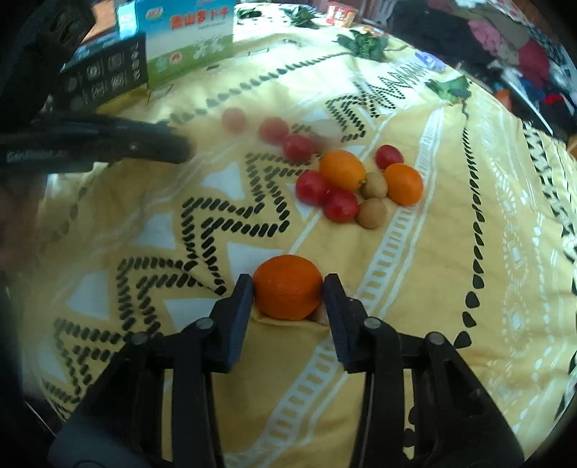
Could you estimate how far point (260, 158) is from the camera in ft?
0.607

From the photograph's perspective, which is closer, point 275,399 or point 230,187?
point 275,399

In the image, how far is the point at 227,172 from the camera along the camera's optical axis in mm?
170

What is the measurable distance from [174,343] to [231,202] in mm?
110

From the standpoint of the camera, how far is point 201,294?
0.404ft

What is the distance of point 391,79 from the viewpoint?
1.107ft

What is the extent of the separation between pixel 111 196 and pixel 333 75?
0.322m

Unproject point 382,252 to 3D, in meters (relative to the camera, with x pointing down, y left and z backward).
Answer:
(0.017, -0.071, -0.150)

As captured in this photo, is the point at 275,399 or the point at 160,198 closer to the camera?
the point at 275,399

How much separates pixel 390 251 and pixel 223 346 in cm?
13.2

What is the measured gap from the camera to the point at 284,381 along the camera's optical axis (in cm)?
10.3

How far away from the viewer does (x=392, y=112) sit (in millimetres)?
260

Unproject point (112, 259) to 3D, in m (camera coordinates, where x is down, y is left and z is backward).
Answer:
(0.021, 0.119, -0.119)

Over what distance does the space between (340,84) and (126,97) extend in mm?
292

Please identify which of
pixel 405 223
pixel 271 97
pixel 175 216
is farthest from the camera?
pixel 271 97

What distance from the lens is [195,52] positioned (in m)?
0.240

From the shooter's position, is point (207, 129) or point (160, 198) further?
point (207, 129)

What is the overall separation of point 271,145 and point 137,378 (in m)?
0.199

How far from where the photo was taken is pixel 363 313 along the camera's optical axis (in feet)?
0.271

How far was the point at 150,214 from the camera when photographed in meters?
0.140

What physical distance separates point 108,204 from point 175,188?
6.2 centimetres

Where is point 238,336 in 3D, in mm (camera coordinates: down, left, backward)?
(40, 17, -75)

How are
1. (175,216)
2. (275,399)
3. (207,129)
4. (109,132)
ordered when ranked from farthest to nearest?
1. (207,129)
2. (175,216)
3. (275,399)
4. (109,132)
